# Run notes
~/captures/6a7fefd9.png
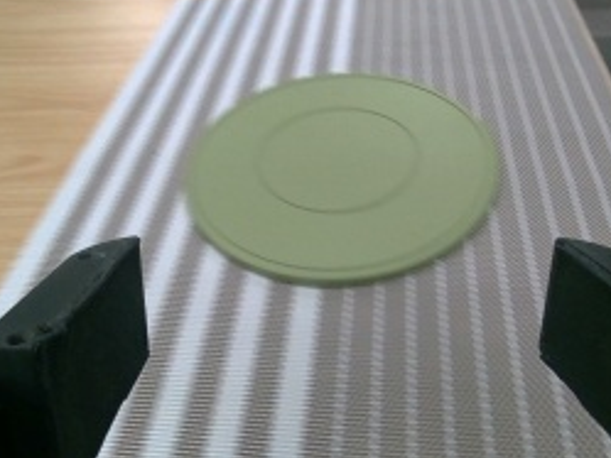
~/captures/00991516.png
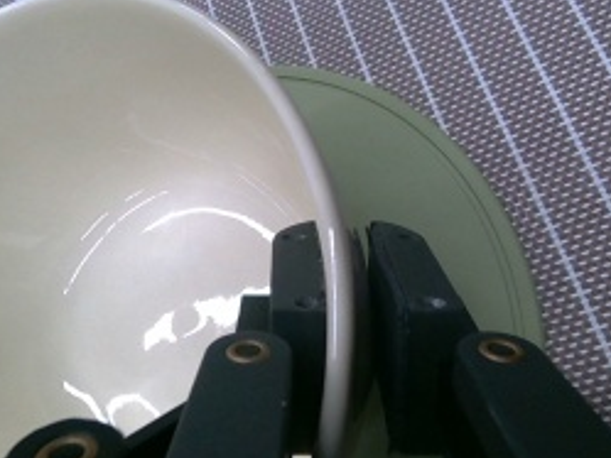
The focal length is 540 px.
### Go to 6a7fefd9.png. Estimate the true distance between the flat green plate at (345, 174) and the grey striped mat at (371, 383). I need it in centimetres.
approximately 11.2 centimetres

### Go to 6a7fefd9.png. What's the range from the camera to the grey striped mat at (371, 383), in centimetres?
approximately 19.8 centimetres

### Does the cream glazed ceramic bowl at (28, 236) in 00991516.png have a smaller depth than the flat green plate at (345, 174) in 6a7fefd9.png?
yes

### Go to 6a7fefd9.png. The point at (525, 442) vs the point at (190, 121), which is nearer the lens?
the point at (525, 442)

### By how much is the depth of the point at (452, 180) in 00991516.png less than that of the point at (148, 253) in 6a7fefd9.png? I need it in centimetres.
12.5 centimetres

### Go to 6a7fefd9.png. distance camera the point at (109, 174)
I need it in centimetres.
approximately 29.5 centimetres

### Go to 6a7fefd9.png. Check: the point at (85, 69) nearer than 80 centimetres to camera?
yes

